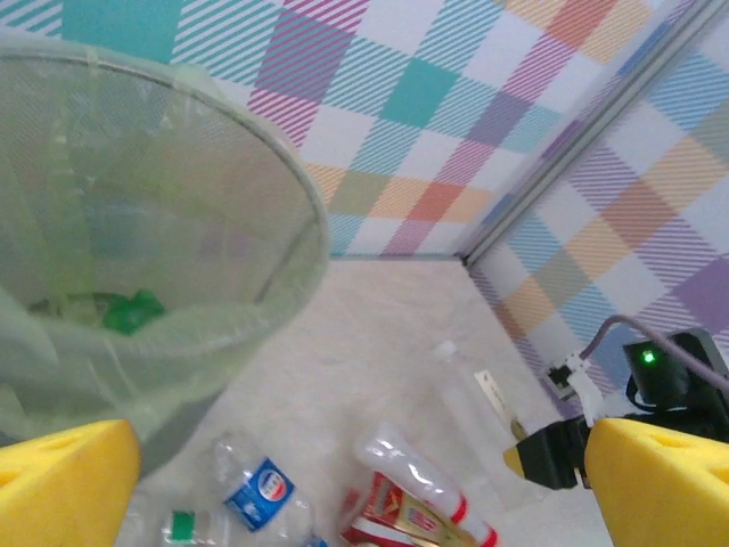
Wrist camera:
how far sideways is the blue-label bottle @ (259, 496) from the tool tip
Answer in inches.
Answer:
3.6 inches left.
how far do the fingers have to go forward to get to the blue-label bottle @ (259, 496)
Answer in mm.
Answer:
The blue-label bottle @ (259, 496) is 209 millimeters ahead.
